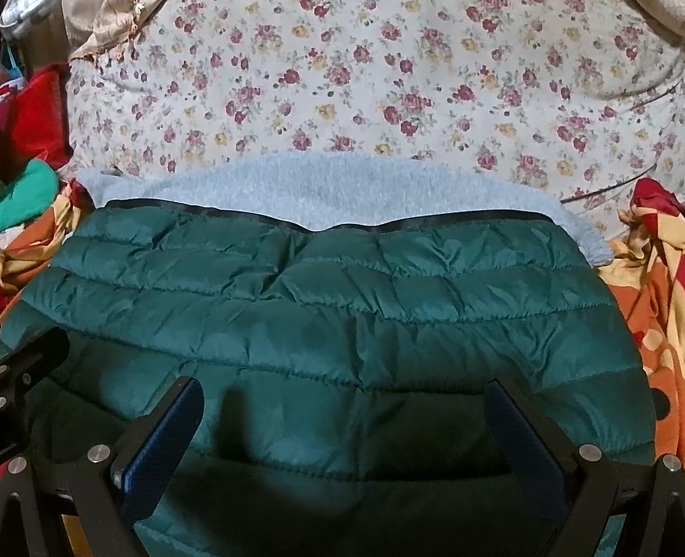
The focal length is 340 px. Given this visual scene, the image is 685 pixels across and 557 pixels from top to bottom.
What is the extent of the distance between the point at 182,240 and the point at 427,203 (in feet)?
0.951

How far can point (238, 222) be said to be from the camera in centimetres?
24.8

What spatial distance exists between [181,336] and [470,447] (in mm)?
146

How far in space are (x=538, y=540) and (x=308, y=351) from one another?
134mm

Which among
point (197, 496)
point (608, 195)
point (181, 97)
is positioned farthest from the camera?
point (181, 97)

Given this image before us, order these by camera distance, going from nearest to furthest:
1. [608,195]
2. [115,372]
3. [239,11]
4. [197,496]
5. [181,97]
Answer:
[197,496] → [115,372] → [608,195] → [239,11] → [181,97]

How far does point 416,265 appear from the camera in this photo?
21.8 centimetres

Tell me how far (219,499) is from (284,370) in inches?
2.54

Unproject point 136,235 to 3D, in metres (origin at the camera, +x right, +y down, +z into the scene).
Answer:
(-0.163, -0.035, 0.232)

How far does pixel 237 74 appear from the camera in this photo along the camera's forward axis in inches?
18.43

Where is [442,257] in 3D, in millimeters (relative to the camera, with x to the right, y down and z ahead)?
(67, -14, 219)

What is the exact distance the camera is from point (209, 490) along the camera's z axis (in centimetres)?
10.8

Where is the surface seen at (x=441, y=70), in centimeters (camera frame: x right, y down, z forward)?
(14.2, -29.9, 40.8)

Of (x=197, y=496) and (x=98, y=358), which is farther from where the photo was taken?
(x=98, y=358)

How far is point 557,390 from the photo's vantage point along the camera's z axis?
0.142 metres

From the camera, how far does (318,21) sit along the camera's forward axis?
414 millimetres

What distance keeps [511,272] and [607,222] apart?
0.353 metres

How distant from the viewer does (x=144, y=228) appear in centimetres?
23.6

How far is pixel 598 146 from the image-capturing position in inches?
14.71

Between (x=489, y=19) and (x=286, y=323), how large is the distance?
51.8 centimetres

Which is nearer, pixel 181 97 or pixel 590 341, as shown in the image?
pixel 590 341

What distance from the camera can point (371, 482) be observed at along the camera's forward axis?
11.4 cm

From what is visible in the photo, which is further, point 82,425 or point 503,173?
point 503,173
